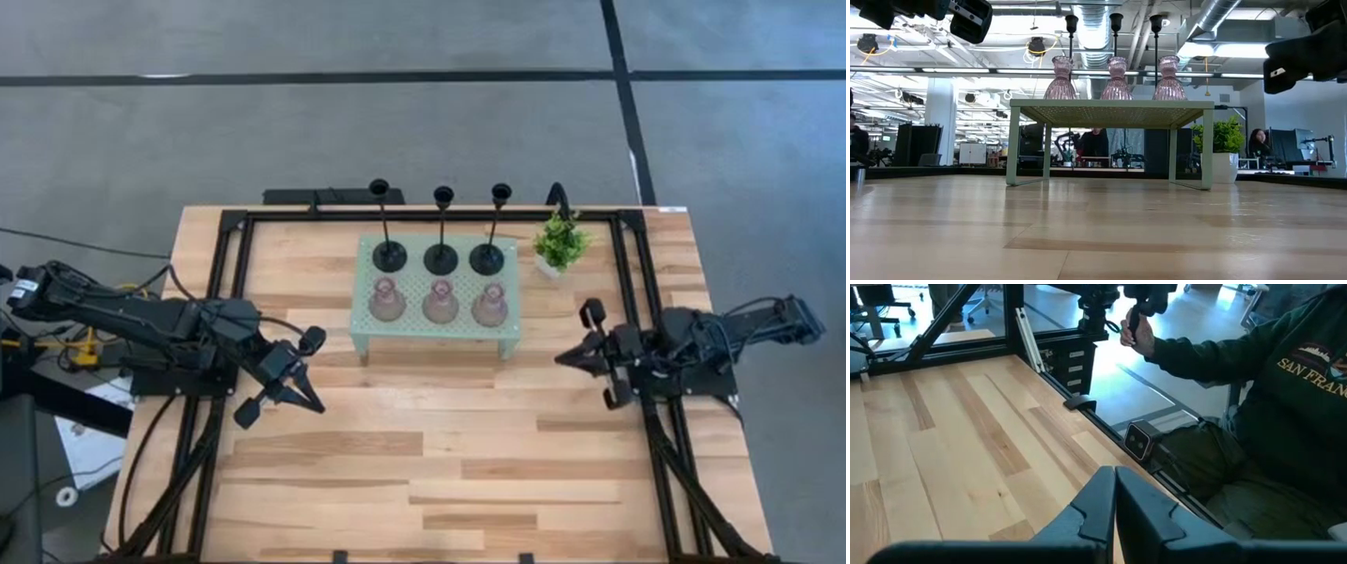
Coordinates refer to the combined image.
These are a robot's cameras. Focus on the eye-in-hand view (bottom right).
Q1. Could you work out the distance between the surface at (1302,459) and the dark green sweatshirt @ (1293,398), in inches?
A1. roughly 5.7 inches

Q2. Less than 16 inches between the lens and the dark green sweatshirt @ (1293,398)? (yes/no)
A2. No

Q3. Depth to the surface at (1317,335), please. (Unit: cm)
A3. Somewhere near 72.3 centimeters.

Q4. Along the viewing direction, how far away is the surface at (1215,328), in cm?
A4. Somewhere near 361.7 centimeters.

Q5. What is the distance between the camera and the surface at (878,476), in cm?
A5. Estimated at 39.8 centimeters.

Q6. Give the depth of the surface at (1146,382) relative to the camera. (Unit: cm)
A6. Around 256.9 centimeters.

